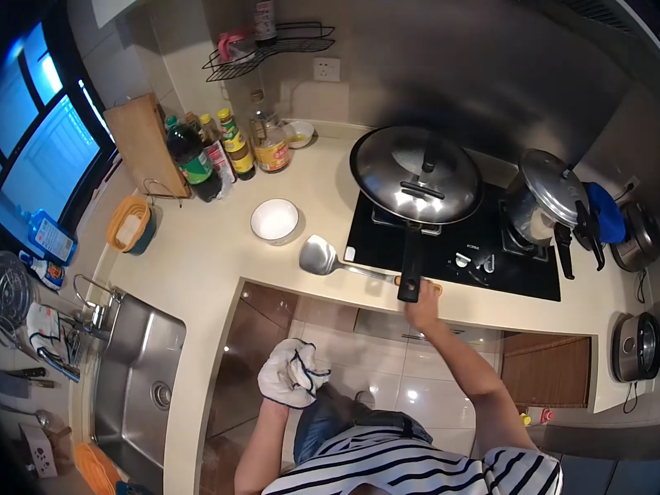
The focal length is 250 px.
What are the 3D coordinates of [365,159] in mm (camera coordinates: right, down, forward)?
(84, -215, 590)

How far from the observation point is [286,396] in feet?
1.325

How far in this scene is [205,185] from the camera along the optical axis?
73.3cm

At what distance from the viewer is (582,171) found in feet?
1.643

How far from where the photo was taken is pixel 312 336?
4.418ft

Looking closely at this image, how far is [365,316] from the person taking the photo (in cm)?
138.8

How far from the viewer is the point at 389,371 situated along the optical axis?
1205mm

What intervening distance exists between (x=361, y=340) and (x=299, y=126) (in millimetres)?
1121

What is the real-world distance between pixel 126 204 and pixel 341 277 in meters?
0.820

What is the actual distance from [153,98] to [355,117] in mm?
650

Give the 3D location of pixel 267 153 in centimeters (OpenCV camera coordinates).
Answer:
(-19.3, -28.6, 72.3)

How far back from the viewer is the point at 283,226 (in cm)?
67.1

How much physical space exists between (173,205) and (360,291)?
2.354 ft

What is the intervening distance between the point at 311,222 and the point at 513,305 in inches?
25.83

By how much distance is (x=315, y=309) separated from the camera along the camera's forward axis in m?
1.394

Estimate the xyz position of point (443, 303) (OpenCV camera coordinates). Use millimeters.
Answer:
(292, 146, 598)

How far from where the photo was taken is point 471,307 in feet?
1.946

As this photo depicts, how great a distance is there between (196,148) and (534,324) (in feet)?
3.817
